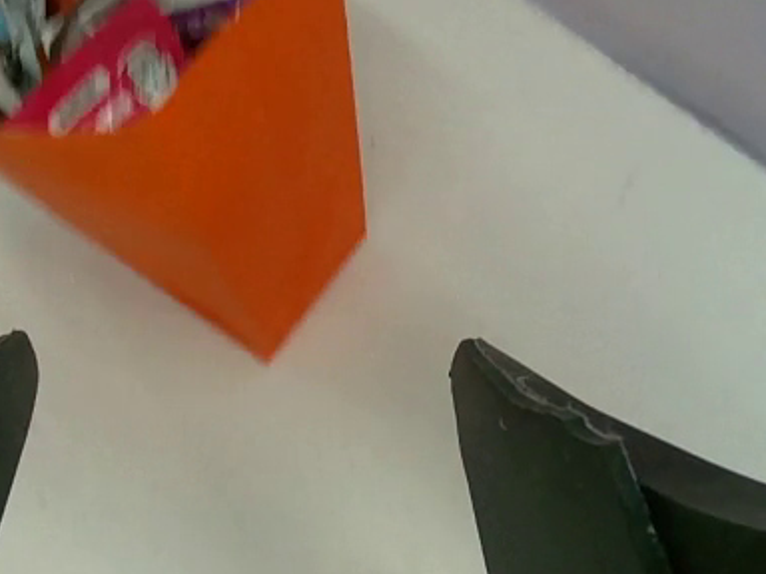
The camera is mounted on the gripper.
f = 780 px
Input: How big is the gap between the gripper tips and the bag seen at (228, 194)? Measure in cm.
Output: 19.1 cm
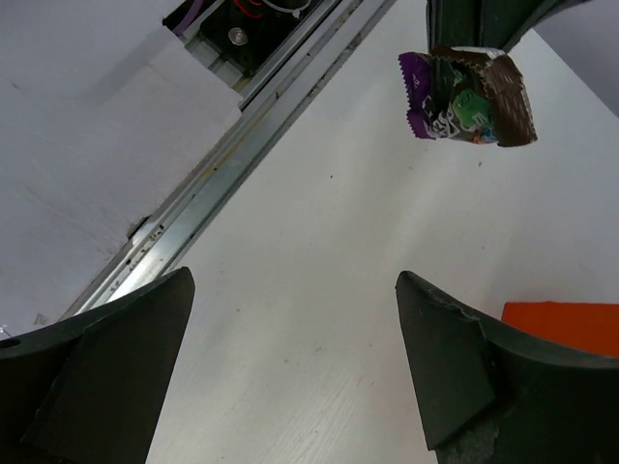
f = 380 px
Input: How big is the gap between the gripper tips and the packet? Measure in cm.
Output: 11.0 cm
